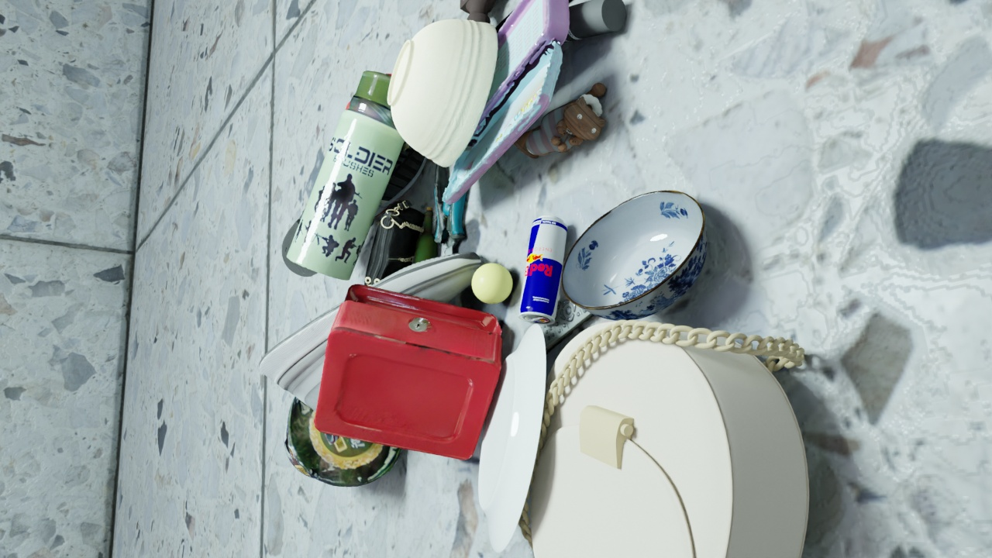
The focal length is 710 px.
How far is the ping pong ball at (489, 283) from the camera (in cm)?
69.5
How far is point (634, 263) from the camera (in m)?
0.501
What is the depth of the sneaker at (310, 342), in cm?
75.3
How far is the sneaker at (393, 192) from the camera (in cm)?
90.5
